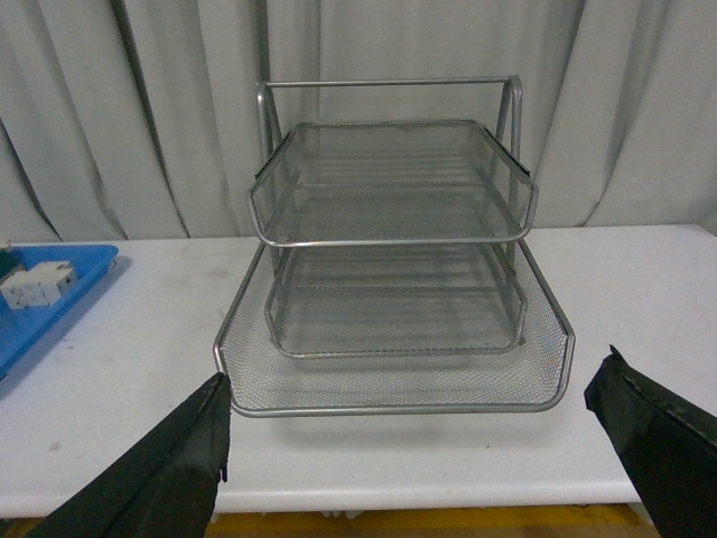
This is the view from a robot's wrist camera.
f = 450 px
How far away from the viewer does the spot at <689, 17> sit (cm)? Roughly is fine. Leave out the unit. 55
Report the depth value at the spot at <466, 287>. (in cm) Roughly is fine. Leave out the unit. 60
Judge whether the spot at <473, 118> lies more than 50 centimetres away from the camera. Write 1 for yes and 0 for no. 1
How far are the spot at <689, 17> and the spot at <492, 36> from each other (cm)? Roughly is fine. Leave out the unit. 24
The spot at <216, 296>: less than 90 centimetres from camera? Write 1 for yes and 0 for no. 1
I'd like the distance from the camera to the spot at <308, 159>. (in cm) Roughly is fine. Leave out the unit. 66
